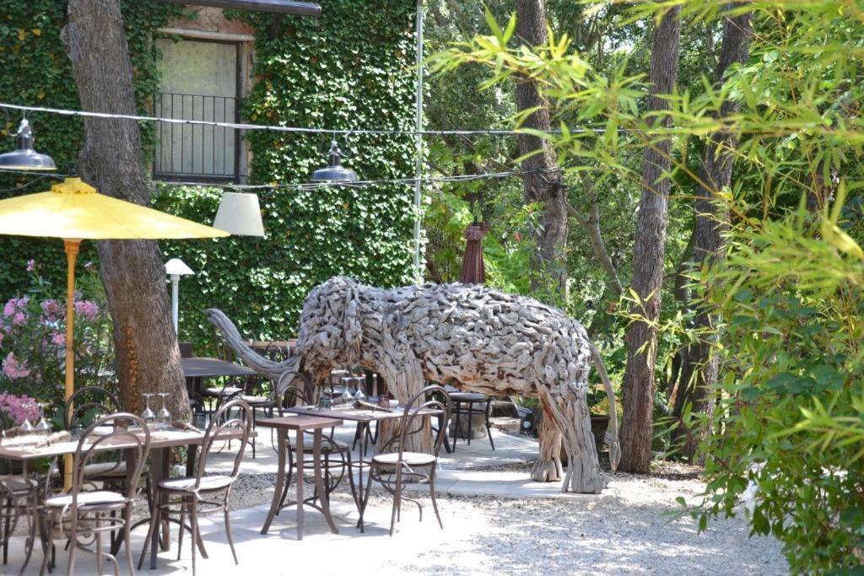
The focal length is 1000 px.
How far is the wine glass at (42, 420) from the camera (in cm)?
652.3
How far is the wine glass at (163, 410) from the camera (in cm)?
696.5
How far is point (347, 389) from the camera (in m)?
8.28
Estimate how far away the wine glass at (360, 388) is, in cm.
843.0
